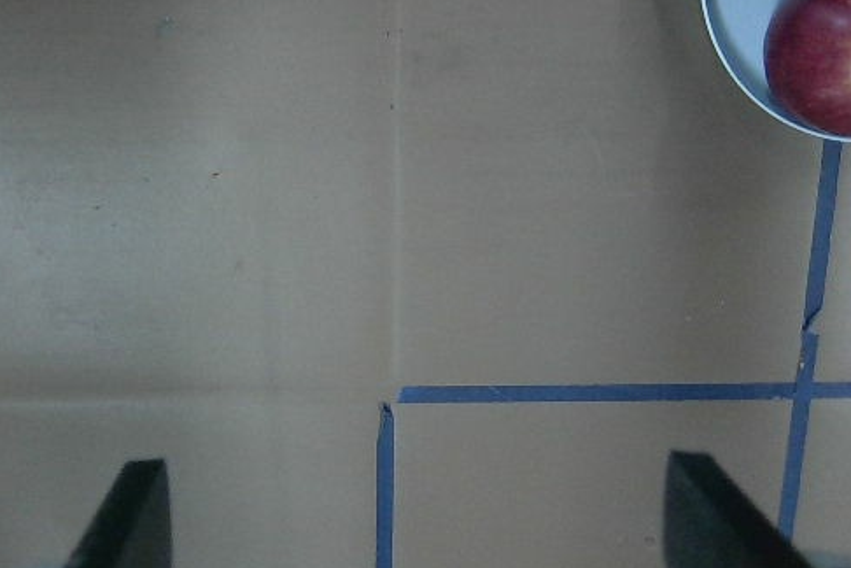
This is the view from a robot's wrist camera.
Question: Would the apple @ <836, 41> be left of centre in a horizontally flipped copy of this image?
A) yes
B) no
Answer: A

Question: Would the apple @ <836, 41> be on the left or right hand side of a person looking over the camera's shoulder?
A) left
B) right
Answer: B

